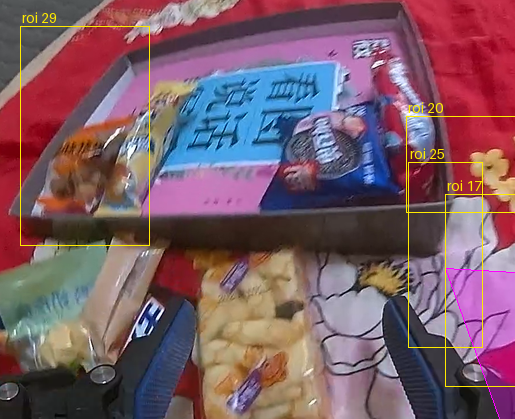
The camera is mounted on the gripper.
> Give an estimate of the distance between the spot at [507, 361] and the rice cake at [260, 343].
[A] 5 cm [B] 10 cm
[B] 10 cm
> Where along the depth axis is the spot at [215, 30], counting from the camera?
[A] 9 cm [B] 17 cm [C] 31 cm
[C] 31 cm
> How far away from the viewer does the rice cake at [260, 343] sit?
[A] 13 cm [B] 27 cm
[A] 13 cm
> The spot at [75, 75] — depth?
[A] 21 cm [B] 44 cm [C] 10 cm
[B] 44 cm
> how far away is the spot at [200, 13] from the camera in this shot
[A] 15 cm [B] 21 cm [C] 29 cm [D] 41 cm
[D] 41 cm
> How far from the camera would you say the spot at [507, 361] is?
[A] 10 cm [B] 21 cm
[A] 10 cm
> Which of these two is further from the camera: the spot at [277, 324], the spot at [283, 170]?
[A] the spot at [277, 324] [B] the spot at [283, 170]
[B] the spot at [283, 170]
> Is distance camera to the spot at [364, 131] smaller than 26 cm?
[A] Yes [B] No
[A] Yes
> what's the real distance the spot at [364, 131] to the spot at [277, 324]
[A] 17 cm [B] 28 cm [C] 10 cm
[C] 10 cm
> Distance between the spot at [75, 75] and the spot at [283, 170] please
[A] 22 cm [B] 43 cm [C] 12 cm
[B] 43 cm
